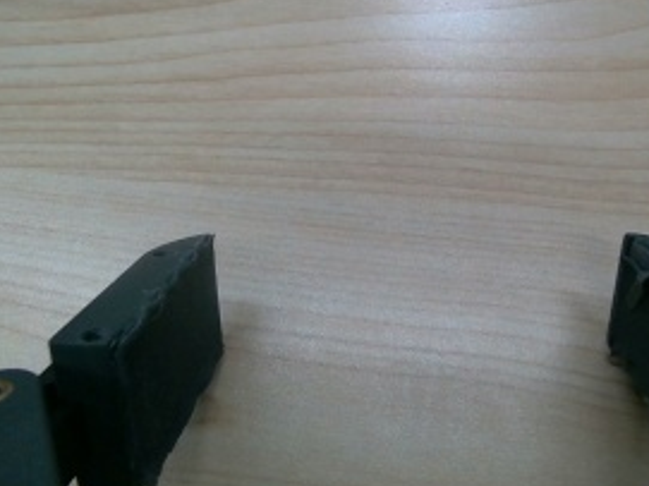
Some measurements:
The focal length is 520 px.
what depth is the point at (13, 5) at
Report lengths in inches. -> Approximately 6.3 inches.
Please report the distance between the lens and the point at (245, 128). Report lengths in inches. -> I'd say 5.1 inches.
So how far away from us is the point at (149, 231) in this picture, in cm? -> Around 11.9 centimetres.
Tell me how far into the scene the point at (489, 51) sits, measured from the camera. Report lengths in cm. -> Its depth is about 13.7 centimetres.
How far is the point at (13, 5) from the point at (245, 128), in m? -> roughly 0.088 metres
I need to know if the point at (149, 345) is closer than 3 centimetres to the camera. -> nope
